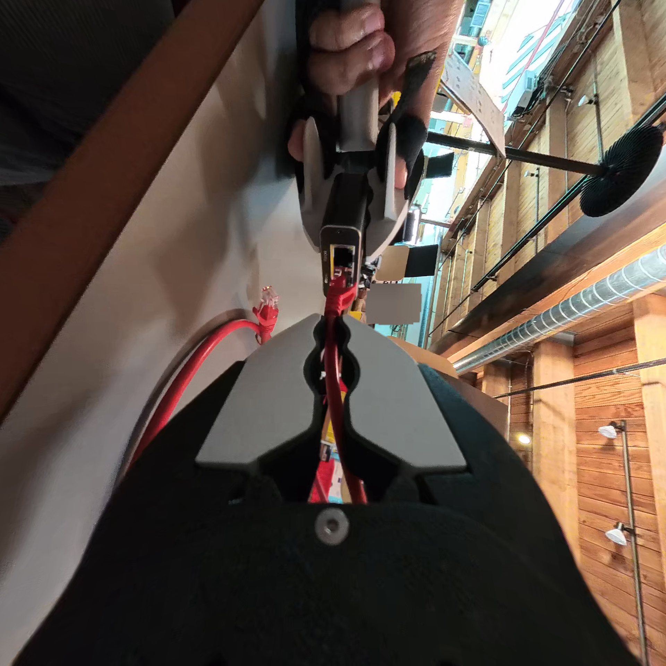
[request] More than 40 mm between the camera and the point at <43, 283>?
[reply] Yes.
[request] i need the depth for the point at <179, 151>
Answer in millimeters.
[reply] 97 mm.
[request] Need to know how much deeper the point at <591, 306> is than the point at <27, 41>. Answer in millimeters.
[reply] 2215 mm.
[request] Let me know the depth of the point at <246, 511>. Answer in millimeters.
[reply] 52 mm.
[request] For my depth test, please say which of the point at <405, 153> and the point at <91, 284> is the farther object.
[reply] The point at <405, 153>.
